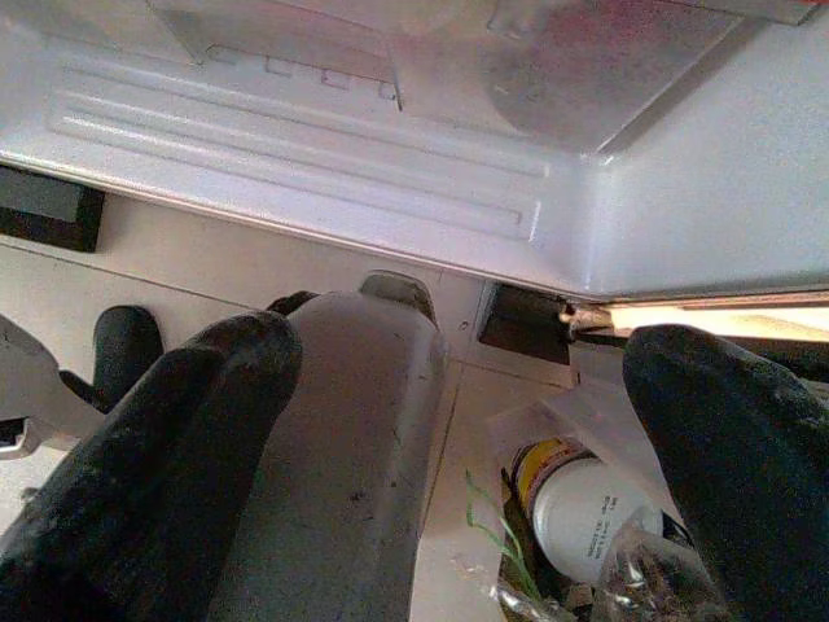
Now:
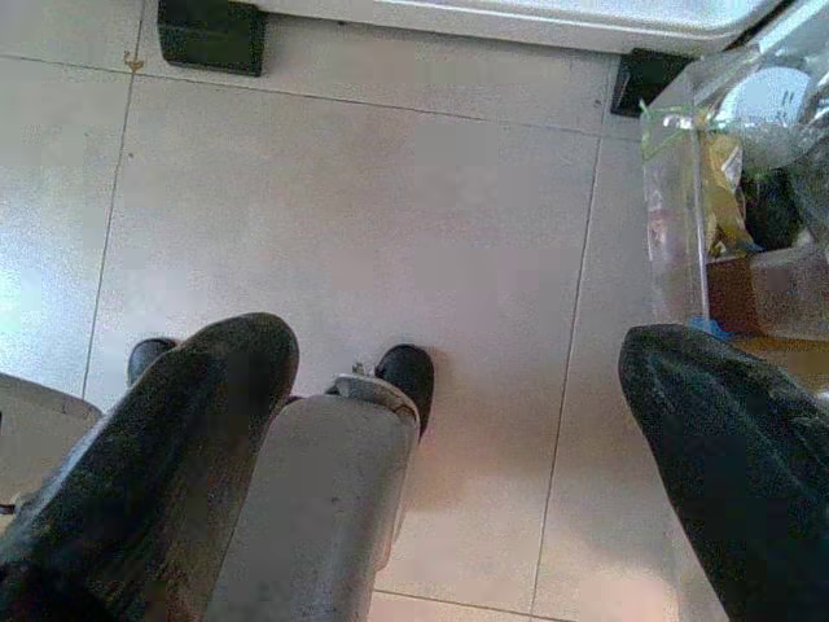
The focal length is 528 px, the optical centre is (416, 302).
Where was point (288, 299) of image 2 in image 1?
hidden
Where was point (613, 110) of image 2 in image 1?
[480, 339]
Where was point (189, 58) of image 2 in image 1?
[8, 232]
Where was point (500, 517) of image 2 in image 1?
out of view
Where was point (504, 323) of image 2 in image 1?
hidden
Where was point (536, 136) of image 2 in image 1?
hidden
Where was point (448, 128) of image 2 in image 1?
hidden
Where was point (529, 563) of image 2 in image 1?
out of view
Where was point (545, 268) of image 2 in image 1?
hidden
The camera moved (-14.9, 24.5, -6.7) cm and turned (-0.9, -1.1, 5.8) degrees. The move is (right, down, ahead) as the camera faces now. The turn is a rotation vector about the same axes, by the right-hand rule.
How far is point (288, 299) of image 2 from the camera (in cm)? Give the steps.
Same point in image 1: hidden, so can't triangulate
Estimated depth ≈ 62.9 cm
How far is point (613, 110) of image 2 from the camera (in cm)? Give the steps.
Same point in image 1: (480, 339)
Lens distortion: small
Without the rotation = (480, 339) rotated by (0.9, 1.1, -5.8) degrees = (493, 324)
Parallax in y = 324 − 110 = 214 px
Pixels from centre = 324 − 302 = 22 px
Depth = (focal length × move down − pixels from centre × move ahead) / parallax = (528 × 24.5 − 22 × (-6.7)) / 214 = (12936 − (-147.4)) / 214 = 13083.4 / 214 = 61.1 cm
